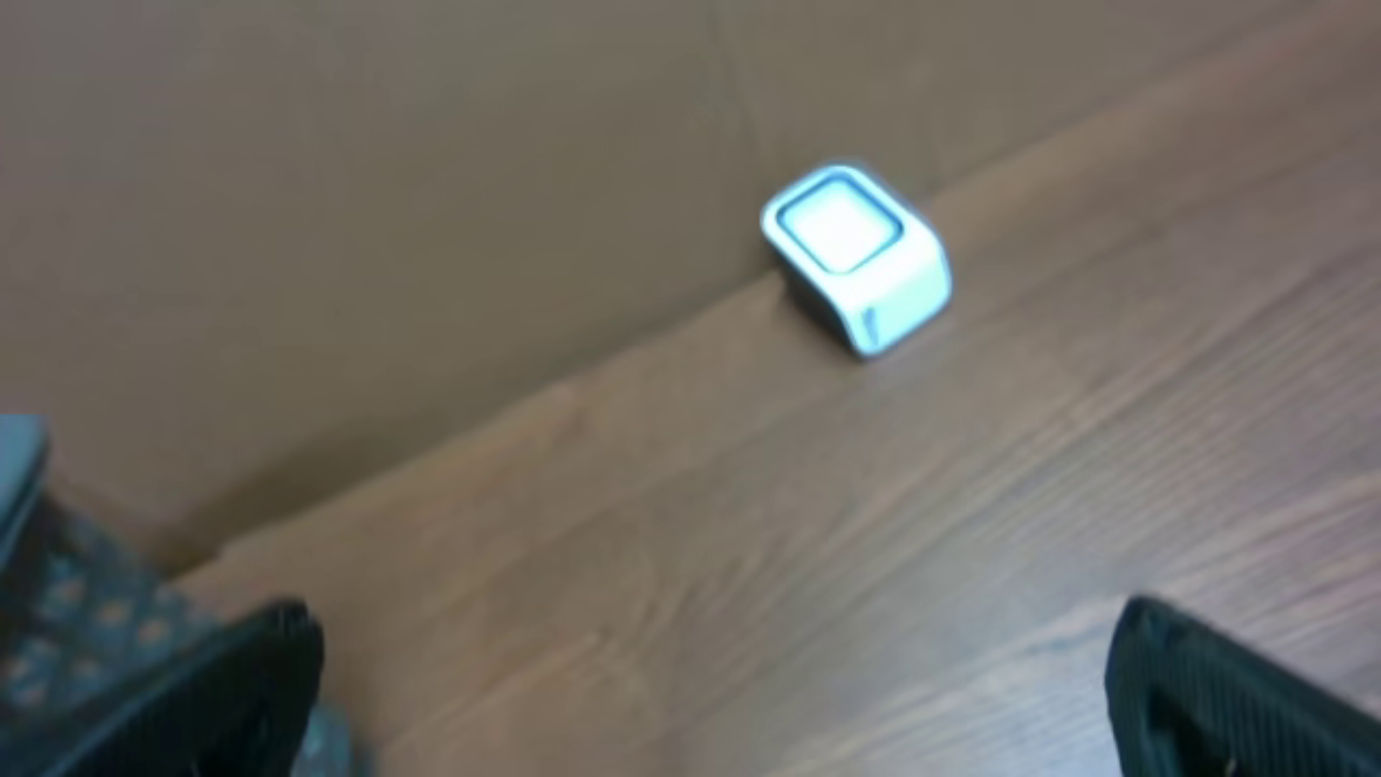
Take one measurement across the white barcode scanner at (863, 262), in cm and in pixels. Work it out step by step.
Actual size ≈ 14.2 cm
Edges: (801, 180), (913, 328)
Apparent size = √((913 − 801)² + (328 − 180)²) = 186 px
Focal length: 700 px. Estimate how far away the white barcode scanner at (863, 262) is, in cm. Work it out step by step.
Depth = focal length × actual size / apparent size = 700 × 14.2 / 186 = 53.4 cm
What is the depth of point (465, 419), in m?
0.67
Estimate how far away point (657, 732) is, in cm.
39.5
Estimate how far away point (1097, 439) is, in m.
0.42
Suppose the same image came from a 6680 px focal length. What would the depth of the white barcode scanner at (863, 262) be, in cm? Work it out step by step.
Depth = focal length × actual size / apparent size = 6680 × 14.2 / 186 = 510.0 cm
